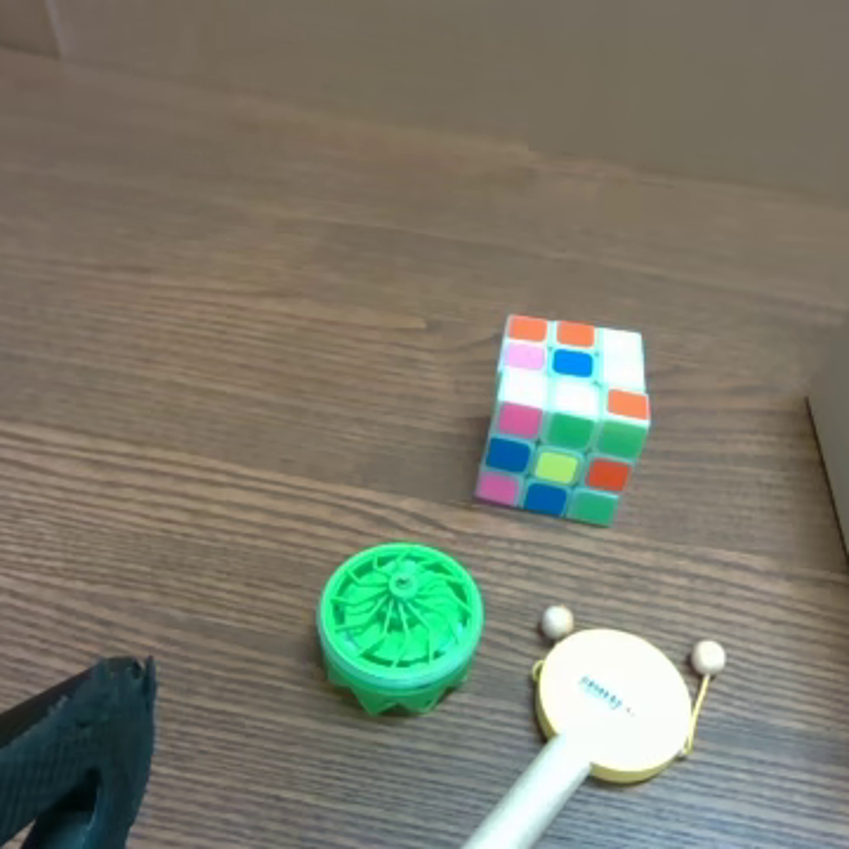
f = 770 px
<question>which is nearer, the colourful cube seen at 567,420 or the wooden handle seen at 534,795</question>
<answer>the wooden handle</answer>
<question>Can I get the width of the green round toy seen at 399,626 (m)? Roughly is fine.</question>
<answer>~0.05 m</answer>
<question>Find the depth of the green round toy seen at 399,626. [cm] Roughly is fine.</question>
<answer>~24 cm</answer>
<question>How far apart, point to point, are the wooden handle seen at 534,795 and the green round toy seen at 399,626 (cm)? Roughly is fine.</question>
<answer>~6 cm</answer>
